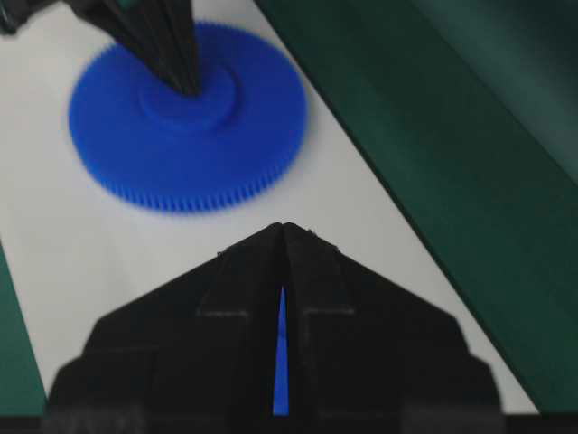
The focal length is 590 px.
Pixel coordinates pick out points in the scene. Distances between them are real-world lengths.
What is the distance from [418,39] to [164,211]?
0.23 m

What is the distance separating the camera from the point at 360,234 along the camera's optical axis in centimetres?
35.4

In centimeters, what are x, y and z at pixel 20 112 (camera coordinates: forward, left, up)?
(42.5, 19.2, 8.2)

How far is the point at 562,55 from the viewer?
1.383ft

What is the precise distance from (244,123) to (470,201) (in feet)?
0.51

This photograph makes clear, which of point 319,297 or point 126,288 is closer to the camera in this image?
point 319,297

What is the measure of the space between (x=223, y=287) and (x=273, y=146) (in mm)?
285

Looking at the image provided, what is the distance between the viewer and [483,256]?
0.36 m

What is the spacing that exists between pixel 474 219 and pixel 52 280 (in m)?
0.26

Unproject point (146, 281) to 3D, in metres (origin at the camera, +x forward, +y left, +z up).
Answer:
(0.351, 0.083, -0.034)

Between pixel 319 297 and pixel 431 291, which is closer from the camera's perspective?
pixel 319 297

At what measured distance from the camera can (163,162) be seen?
1.235 feet

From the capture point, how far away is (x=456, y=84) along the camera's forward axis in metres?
0.43

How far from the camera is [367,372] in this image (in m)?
0.08

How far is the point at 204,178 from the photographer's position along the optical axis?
37.1 cm

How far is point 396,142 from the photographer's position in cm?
40.0
